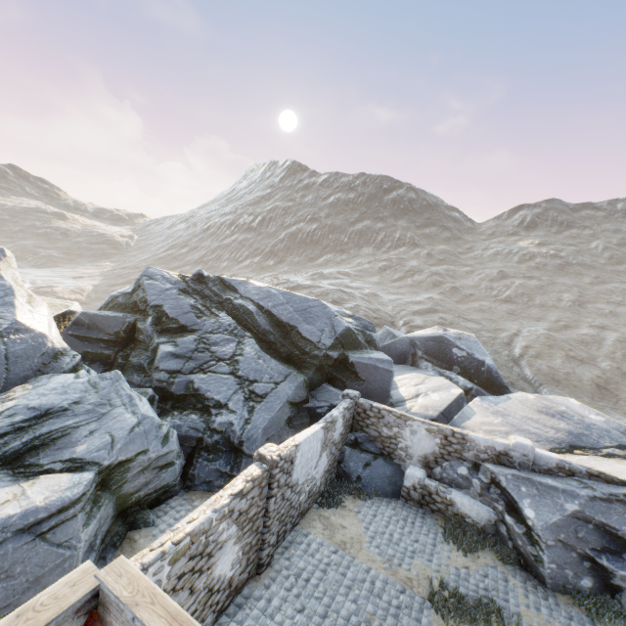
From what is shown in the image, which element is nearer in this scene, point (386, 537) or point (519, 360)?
point (386, 537)

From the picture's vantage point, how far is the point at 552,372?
32719 mm

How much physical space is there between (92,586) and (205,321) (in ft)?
46.5

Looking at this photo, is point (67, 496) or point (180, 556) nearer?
point (180, 556)

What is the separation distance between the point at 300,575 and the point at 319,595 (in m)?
0.68

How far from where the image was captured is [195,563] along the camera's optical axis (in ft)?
19.9

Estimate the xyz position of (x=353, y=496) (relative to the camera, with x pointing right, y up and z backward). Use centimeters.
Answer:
(154, -694, -1184)

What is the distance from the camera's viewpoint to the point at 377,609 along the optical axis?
7.80 metres

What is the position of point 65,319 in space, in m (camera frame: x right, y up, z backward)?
(-12.70, -0.33, -16.03)

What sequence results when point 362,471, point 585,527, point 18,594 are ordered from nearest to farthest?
point 18,594 → point 585,527 → point 362,471

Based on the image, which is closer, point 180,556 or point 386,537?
point 180,556

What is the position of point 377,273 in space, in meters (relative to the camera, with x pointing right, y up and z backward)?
(13.38, 8.27, -65.38)

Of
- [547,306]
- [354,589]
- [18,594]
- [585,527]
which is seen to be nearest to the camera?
[18,594]

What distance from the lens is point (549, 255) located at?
226 ft

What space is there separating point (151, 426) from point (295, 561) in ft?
19.0

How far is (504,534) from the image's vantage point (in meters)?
10.3

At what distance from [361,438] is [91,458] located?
9347 millimetres

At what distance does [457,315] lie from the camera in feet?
149

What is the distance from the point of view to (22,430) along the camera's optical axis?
28.2 ft

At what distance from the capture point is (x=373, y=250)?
7912 centimetres

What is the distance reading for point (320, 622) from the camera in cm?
733

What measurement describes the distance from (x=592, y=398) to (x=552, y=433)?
22139 mm

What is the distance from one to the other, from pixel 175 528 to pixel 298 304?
13060mm
